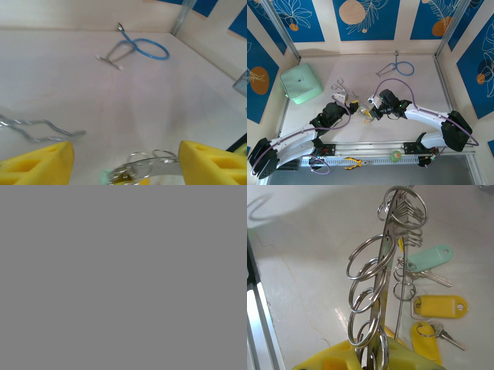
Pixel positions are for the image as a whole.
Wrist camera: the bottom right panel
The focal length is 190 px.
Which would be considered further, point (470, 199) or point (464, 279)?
point (470, 199)

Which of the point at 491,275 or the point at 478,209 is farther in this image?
the point at 478,209

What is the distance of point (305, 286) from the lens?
25.1 cm

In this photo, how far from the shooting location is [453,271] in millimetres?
191

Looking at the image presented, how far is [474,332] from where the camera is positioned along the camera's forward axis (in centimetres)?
16.8

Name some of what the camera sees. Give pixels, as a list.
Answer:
- keyring (386, 260)

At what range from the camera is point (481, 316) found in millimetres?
170

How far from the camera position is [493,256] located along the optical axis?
0.182 m

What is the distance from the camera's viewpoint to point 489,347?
6.32 inches

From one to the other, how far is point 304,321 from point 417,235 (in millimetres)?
175

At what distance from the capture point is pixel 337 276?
9.39 inches

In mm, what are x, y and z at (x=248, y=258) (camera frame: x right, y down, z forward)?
(-208, -33, 310)

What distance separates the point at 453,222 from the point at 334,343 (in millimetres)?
192

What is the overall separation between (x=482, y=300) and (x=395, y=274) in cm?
9.0

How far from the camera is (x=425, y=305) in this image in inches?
7.38

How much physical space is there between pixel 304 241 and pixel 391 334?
0.187m

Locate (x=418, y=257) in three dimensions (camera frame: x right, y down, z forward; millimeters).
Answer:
(54, -22, 208)
